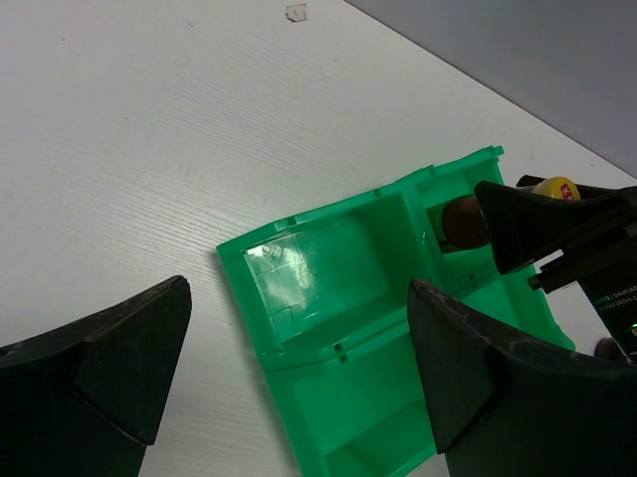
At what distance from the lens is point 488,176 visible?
474mm

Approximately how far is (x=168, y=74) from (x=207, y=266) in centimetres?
19.4

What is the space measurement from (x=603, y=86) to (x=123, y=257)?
0.599 metres

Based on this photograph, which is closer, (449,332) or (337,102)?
(449,332)

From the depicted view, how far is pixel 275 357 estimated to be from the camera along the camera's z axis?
1.103 feet

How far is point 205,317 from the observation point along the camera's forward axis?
1.188 ft

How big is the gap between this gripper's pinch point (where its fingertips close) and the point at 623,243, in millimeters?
203

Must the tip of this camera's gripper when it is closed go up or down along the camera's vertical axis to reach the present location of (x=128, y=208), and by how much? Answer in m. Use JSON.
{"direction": "up", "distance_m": 0.048}

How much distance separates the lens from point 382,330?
340 millimetres

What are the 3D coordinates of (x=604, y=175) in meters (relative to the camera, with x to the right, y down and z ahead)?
(0.466, -0.106, 0.613)

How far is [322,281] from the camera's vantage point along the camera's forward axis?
407mm

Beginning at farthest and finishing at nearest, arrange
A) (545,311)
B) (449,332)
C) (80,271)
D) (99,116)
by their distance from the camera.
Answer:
1. (545,311)
2. (99,116)
3. (80,271)
4. (449,332)

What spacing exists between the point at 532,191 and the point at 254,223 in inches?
9.69

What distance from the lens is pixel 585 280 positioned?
0.256 m

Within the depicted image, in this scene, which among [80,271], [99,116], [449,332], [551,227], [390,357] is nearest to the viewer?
[449,332]

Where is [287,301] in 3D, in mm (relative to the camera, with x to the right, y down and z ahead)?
(-24, 59, 389)

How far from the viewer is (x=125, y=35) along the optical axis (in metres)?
0.370

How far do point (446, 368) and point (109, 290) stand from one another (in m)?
0.312

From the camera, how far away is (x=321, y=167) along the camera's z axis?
1.406ft

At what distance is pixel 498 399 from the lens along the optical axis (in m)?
0.076

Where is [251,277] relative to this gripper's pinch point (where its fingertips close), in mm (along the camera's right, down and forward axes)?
(-46, 14, 188)

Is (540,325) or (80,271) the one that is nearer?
(80,271)

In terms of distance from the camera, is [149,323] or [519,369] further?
[149,323]

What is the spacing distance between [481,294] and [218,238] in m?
0.328

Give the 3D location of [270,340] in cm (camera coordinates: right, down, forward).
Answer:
(-3.5, 8.5, 33.9)

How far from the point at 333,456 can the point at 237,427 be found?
9.8 centimetres

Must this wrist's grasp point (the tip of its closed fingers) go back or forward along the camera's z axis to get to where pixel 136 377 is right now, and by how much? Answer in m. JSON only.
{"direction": "back", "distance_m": 0.045}
